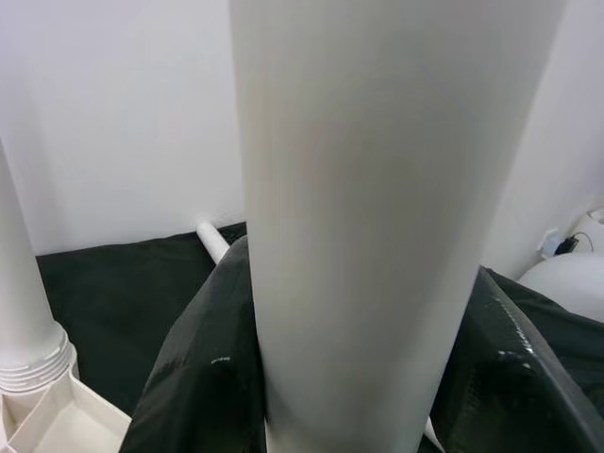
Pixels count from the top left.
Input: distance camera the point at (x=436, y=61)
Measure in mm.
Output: Roughly 46 mm from the viewpoint.
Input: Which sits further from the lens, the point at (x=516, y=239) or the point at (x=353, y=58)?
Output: I think the point at (x=516, y=239).
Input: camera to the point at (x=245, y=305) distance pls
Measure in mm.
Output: 63 mm or so.
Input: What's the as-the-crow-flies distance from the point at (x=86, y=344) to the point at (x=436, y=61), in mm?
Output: 400 mm
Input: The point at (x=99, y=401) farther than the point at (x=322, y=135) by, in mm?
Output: Roughly 245 mm.
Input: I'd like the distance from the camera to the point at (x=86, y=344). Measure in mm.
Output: Roughly 354 mm from the viewpoint.
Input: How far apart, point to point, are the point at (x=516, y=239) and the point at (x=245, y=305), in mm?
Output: About 968 mm, straight-line.
